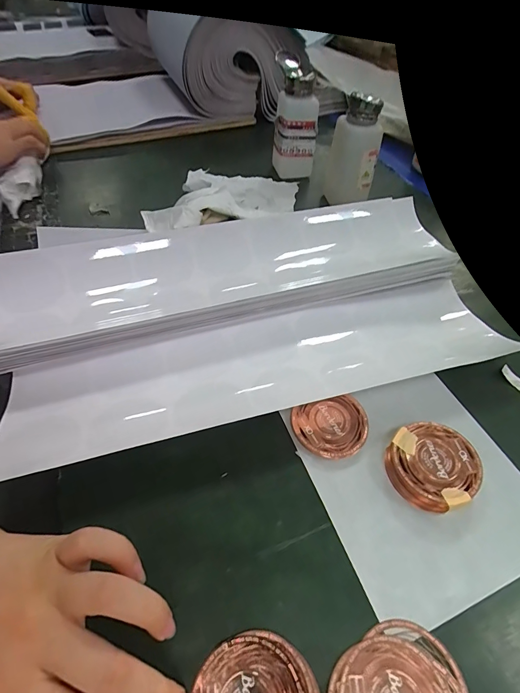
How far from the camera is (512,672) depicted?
0.20 meters

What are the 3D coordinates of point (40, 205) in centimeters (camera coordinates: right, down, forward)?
(-30.6, -19.7, 48.3)

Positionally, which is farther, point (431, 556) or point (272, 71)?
point (272, 71)

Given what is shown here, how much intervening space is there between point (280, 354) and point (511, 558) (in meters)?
0.22

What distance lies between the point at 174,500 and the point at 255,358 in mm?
137

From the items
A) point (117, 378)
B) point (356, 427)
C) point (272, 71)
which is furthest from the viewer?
point (272, 71)

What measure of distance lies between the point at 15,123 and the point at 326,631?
687 mm

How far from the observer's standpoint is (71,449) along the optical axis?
0.772ft

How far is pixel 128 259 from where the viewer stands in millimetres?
333

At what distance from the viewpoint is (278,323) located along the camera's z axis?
1.135 feet

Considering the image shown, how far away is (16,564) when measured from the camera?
18.7cm

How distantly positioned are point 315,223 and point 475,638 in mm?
363

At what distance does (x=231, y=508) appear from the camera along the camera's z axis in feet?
0.80

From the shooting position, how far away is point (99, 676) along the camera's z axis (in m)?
0.16

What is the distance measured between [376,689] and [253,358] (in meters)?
0.23

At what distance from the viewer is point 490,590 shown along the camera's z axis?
0.727ft

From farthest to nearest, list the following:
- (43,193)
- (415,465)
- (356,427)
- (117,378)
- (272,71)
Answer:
(272,71), (43,193), (117,378), (356,427), (415,465)

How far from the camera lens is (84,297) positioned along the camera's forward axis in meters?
0.32

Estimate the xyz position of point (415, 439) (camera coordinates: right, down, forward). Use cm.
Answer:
(11.7, 7.0, 26.1)

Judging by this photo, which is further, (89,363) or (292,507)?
(89,363)

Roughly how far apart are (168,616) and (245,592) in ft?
0.17

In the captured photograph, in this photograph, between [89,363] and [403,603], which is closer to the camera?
[403,603]

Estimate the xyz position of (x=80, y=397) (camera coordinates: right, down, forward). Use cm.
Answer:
(-15.1, 4.3, 29.4)
